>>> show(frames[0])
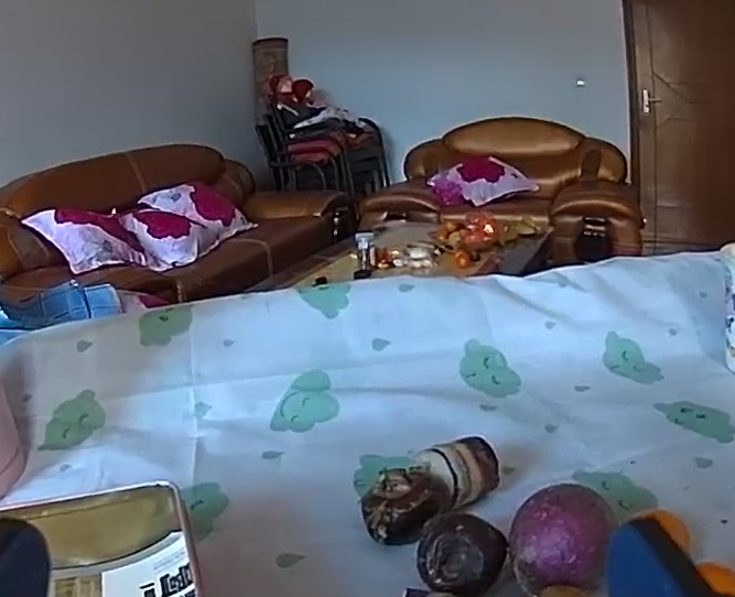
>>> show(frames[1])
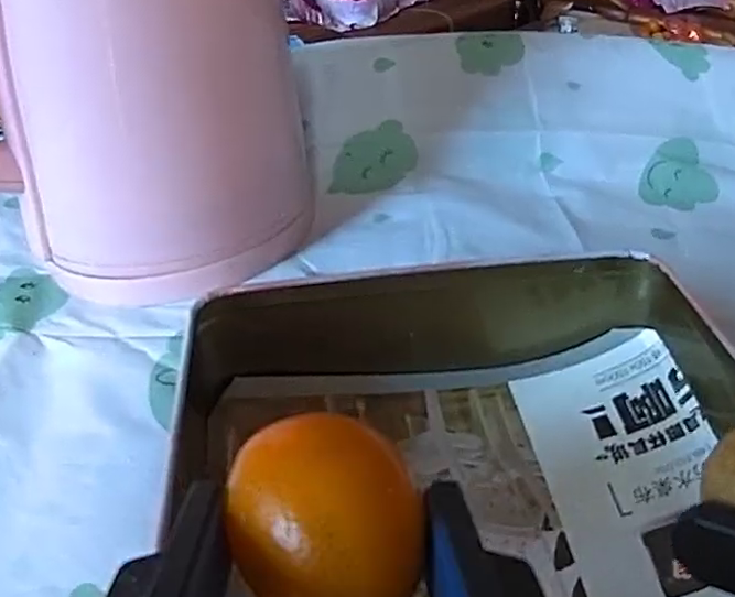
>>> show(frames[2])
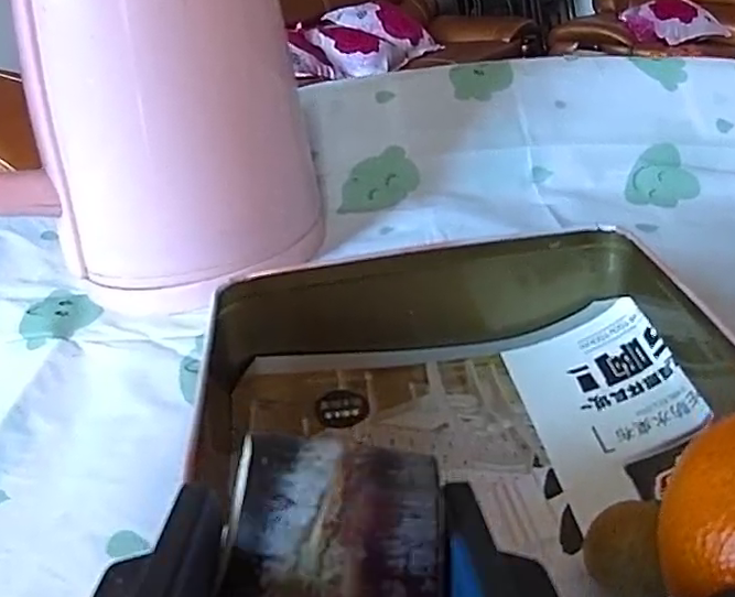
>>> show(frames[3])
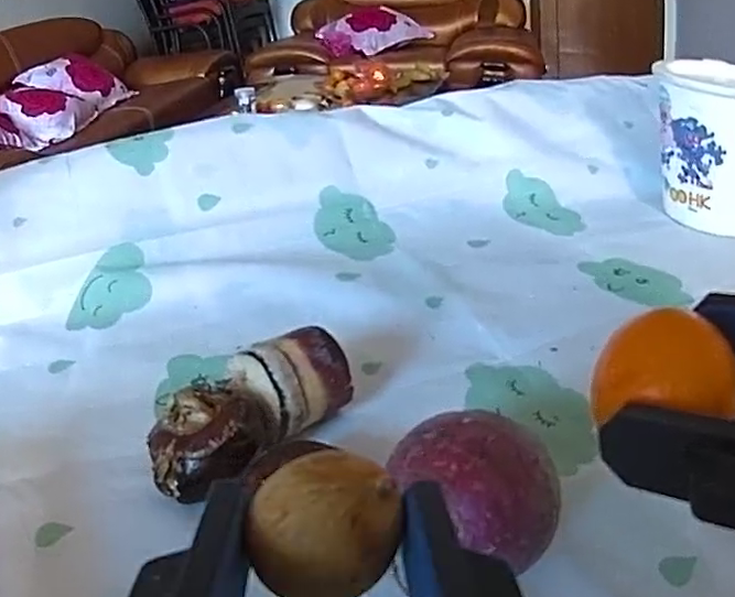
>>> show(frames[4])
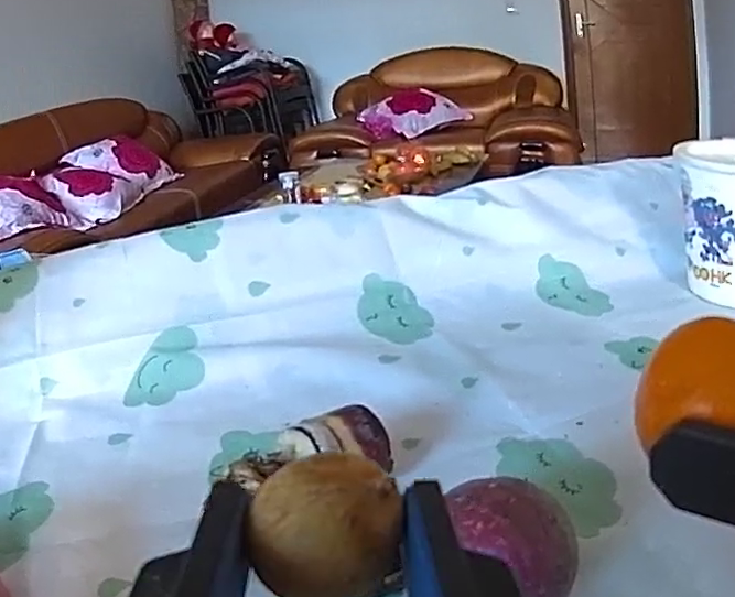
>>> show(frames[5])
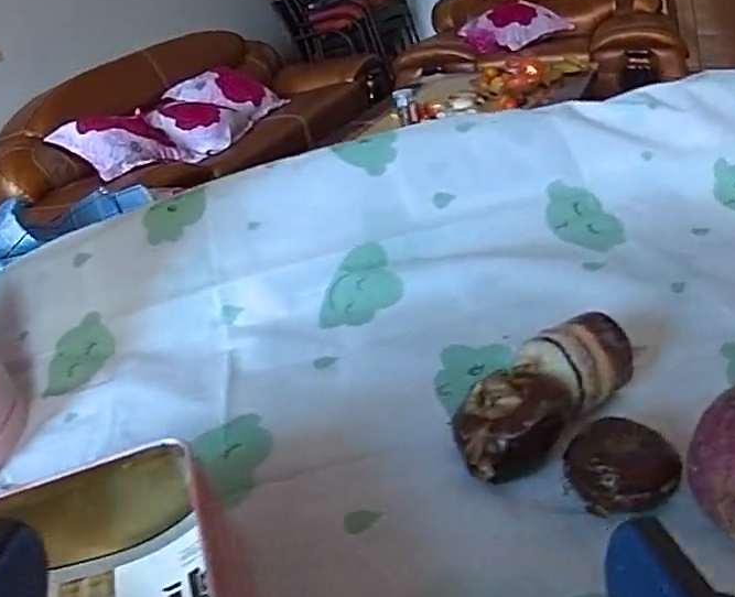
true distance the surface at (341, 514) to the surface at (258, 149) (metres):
2.5
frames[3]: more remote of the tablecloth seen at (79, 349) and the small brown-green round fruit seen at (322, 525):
tablecloth
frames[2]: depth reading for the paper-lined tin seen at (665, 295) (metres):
0.2
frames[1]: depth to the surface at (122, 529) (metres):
0.2
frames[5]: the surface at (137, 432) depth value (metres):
0.3
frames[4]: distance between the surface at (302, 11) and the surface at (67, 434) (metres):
4.4
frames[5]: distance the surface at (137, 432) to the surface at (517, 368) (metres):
0.2
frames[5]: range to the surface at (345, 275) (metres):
0.4
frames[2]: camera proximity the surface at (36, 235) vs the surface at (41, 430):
surface at (41, 430)
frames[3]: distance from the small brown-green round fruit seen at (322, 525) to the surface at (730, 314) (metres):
0.1
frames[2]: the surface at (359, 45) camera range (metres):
2.6
